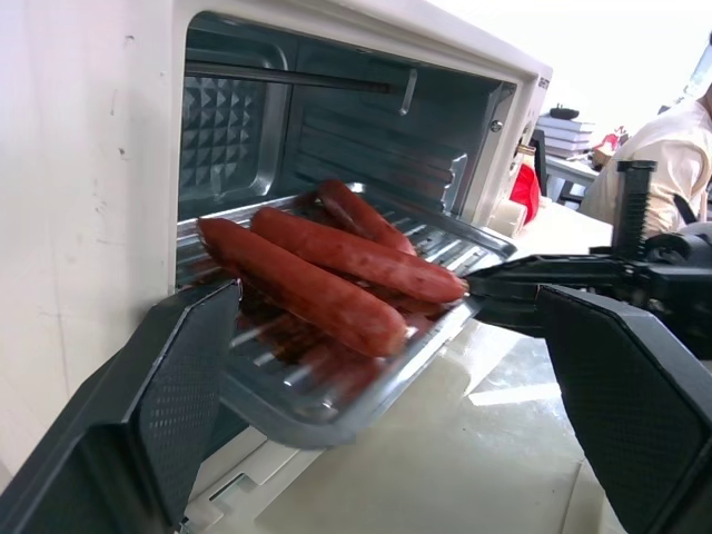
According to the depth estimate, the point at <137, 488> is 6 cm from the camera.
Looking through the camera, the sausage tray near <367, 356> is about 17 cm away.
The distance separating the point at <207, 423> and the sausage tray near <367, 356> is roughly 10 cm.
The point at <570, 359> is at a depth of 9 cm.
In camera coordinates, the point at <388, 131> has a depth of 34 cm.
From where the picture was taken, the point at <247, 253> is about 20 cm away.
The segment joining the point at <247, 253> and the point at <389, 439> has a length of 14 cm.
